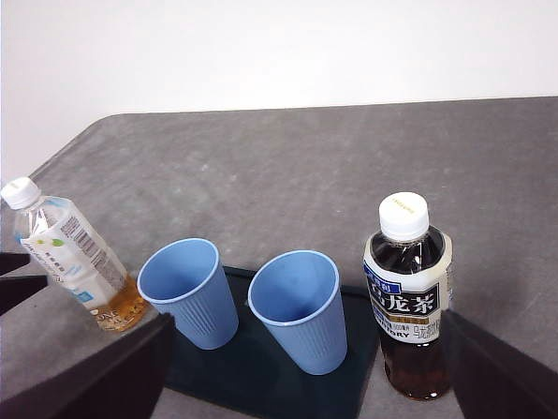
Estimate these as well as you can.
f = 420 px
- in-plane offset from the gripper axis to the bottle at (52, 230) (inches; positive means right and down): (-9.6, 3.2)
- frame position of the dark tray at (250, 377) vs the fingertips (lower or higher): lower
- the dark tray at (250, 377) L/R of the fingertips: left
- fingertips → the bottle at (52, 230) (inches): 14.7
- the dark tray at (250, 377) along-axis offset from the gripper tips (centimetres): 24.0
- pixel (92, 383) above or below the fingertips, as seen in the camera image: below
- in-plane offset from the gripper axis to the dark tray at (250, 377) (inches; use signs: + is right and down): (-2.3, 9.0)
